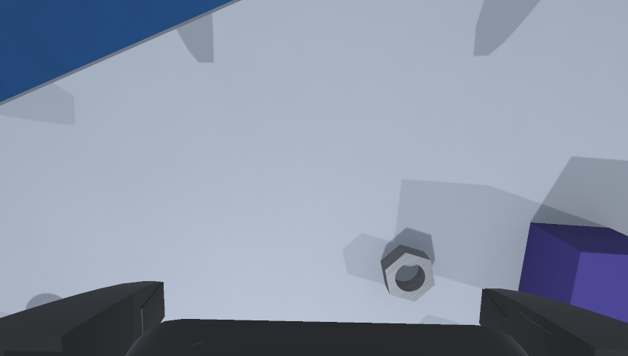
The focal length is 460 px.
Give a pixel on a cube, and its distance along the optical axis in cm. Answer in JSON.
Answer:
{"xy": [578, 267], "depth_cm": 21.7}

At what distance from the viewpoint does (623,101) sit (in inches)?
9.84

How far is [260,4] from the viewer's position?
23.2 cm

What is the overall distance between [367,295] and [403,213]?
0.053 meters

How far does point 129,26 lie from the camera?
0.841 metres

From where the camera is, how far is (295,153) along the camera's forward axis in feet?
0.813

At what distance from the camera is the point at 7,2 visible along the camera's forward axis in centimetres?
82.4

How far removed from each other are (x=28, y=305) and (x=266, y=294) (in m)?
0.135

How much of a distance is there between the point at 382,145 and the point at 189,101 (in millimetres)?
106

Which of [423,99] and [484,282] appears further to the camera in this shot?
[484,282]

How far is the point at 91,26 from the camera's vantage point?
0.838 meters

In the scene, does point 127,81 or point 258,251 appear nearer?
point 127,81

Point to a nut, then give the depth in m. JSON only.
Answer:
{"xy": [413, 284], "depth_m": 0.259}

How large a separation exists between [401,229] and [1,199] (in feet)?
0.722

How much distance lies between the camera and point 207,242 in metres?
0.256

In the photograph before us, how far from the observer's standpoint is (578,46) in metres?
0.243

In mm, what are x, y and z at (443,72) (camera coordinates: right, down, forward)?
(69, -56, 243)

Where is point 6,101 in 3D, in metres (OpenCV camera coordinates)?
(-0.160, -0.040, 0.237)

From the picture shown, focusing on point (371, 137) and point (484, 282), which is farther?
point (484, 282)
